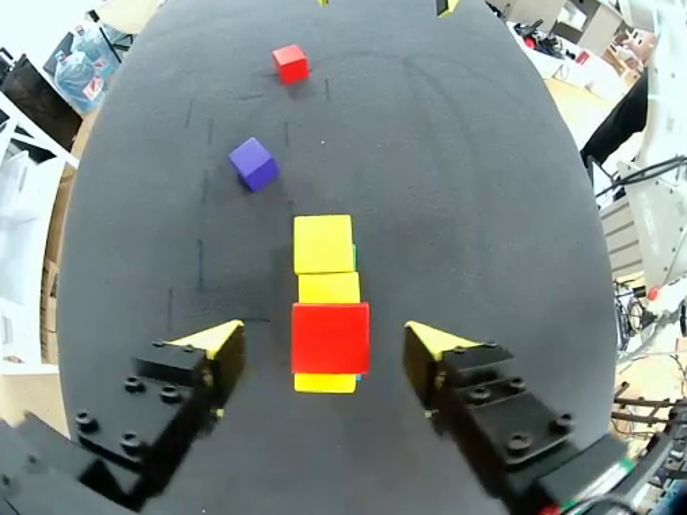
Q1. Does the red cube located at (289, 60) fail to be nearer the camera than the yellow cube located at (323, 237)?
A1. yes

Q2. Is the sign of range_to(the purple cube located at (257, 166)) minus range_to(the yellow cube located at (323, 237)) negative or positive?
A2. positive

